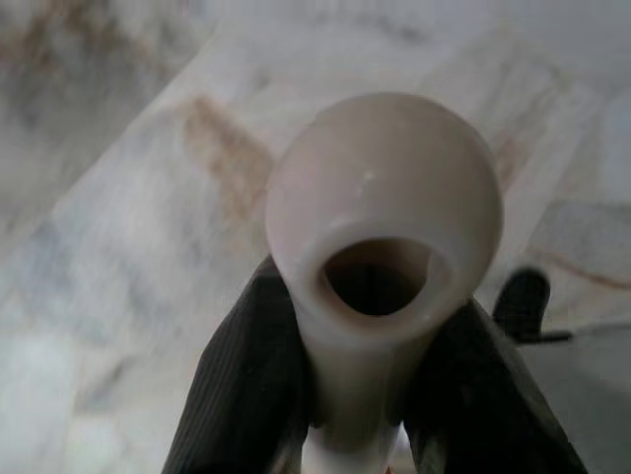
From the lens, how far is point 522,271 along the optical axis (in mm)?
638

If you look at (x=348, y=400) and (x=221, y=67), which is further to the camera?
(x=221, y=67)

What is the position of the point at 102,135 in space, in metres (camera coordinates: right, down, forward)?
(-0.332, -0.154, 0.609)

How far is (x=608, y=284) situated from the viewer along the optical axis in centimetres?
64.9

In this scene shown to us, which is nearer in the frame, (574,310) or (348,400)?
(348,400)

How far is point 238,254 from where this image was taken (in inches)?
24.16

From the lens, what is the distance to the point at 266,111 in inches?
24.37

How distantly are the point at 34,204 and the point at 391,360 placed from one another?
27.70 inches

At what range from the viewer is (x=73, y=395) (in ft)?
1.974

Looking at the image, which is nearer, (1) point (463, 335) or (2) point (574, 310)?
(1) point (463, 335)

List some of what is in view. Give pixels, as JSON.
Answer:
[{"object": "cream plastic handle", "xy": [384, 198]}]

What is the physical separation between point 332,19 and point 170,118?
29.7cm

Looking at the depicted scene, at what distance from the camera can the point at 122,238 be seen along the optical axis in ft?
1.997

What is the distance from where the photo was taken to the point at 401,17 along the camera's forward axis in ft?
2.092

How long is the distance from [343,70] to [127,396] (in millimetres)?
601

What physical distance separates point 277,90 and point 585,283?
0.579 m

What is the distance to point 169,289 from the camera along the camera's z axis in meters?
0.611

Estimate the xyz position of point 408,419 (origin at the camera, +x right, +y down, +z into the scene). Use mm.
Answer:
(16, 32, 70)
